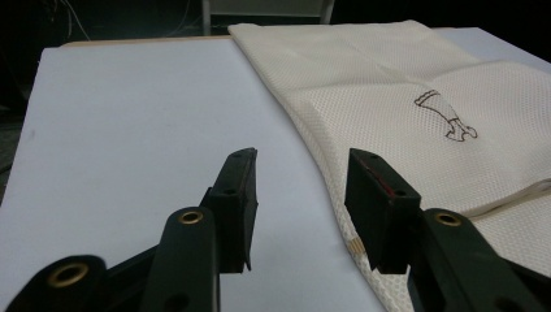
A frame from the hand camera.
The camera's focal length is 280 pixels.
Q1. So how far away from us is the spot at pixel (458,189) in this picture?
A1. 250 mm

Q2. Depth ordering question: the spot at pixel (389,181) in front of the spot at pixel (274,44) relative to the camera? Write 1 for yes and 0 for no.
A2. 1

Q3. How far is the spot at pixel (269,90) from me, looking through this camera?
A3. 323 mm

